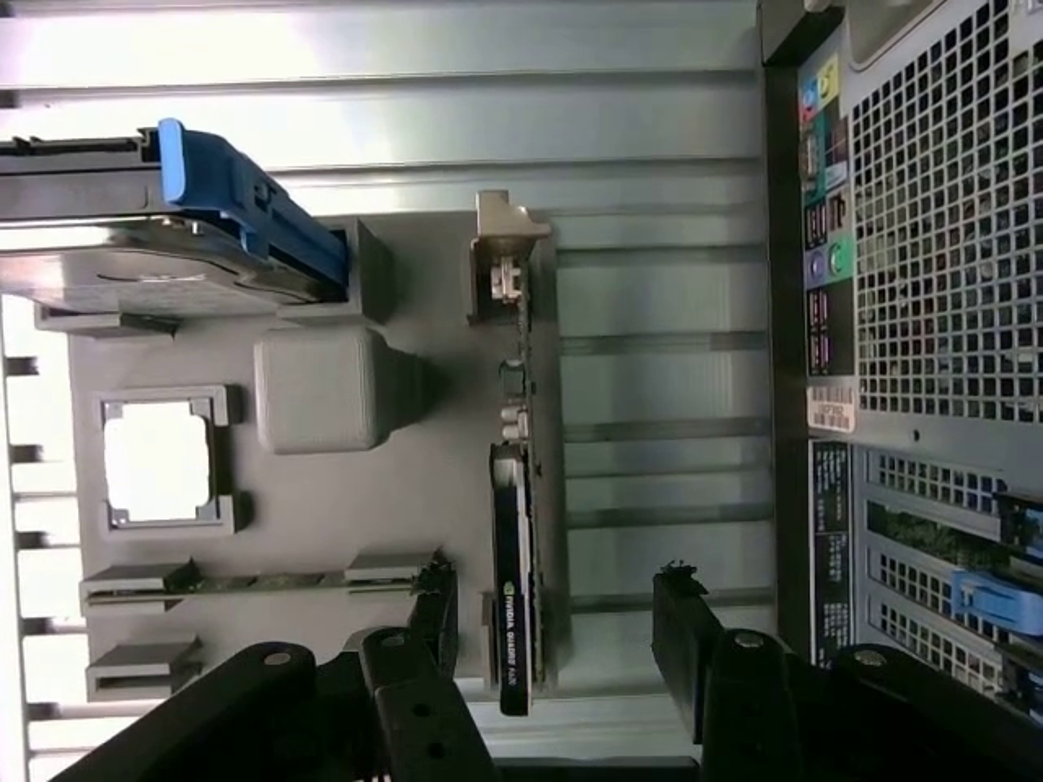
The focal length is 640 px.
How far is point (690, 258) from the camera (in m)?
0.289
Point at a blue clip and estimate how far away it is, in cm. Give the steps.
Pixel: (983, 595)
Edge pixels: (991, 623), (1004, 581)
Size in pixels = sqrt((1004 - 991)^2 + (623 - 581)^2) = 44 px
True size: about 1.2 cm
Distance from the camera = focal length * true size / size in pixels = 640 * 1.2 / 44 = 17.5 cm
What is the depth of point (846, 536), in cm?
27.8
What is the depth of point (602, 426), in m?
0.293
